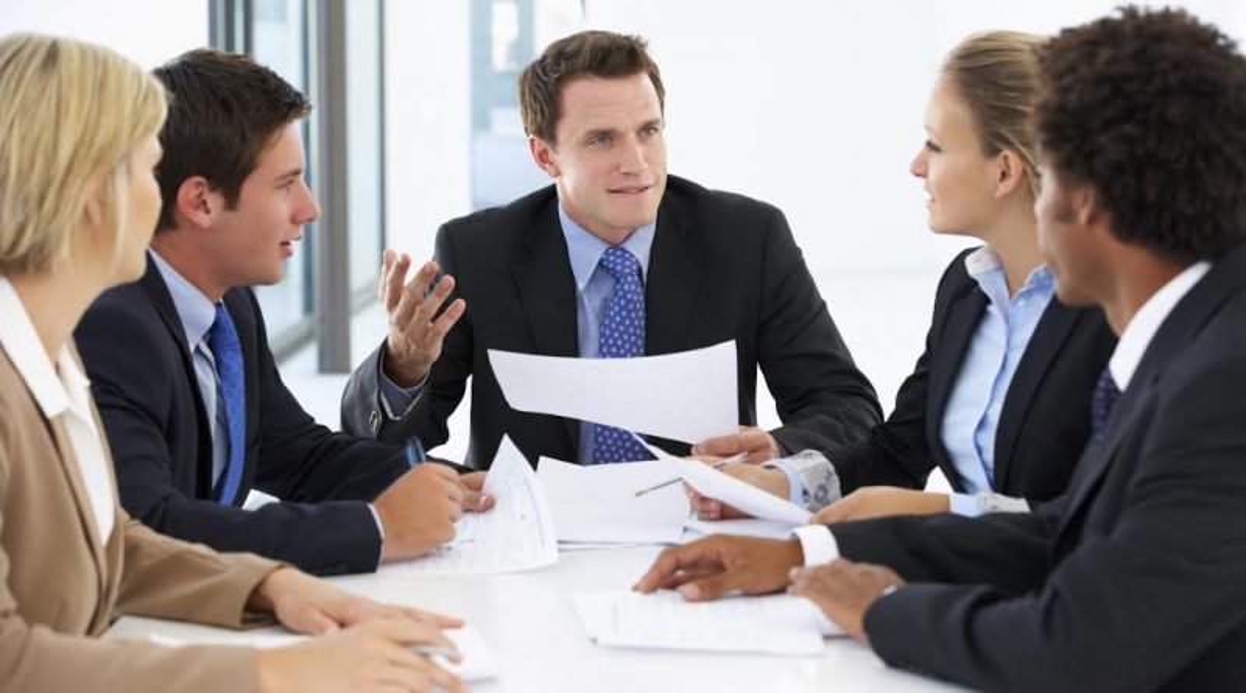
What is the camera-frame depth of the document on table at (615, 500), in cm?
228.9
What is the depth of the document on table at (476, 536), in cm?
215.8
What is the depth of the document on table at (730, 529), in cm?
217.6
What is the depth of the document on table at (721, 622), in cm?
174.4
